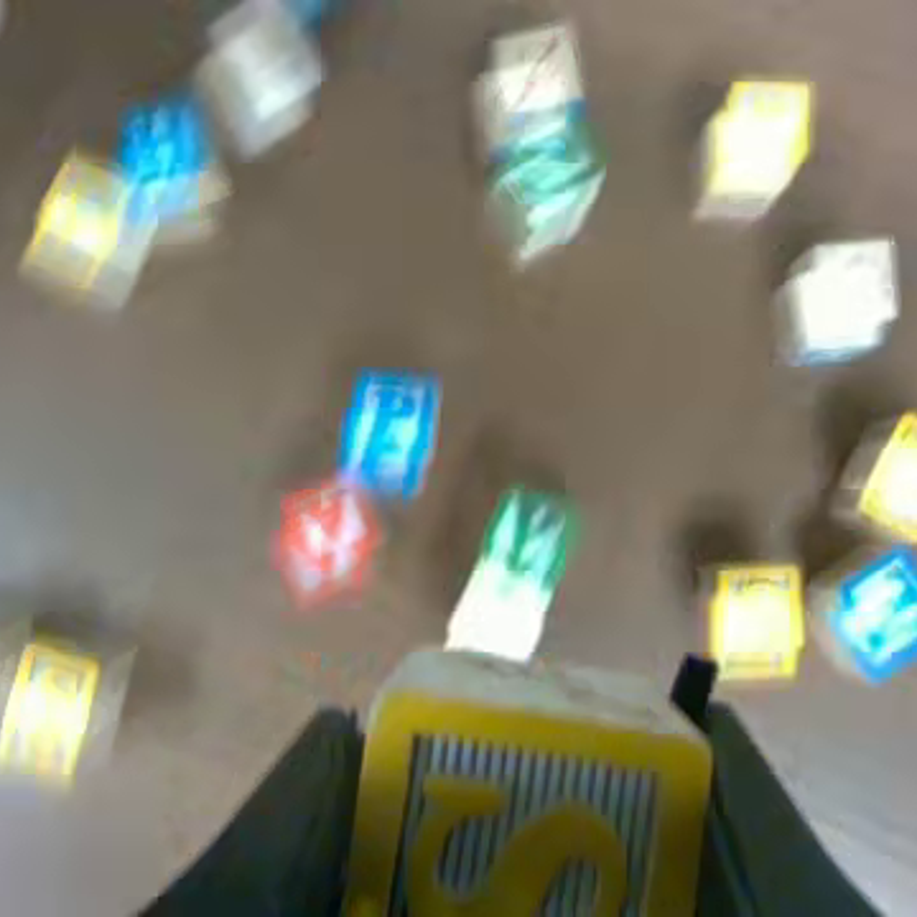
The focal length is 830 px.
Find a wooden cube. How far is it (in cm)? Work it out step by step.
Location: (538, 765)
Edges: (360, 778), (705, 817)
Span in the image = sqrt((705 - 360)^2 + (817 - 778)^2) = 347 px
Physical span ≈ 2.9 cm
Distance = focal length * physical span / span in the image = 830 * 2.9 / 347 = 6.9 cm
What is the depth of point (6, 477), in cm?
34.2
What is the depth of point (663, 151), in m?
0.346
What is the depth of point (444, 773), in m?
0.069
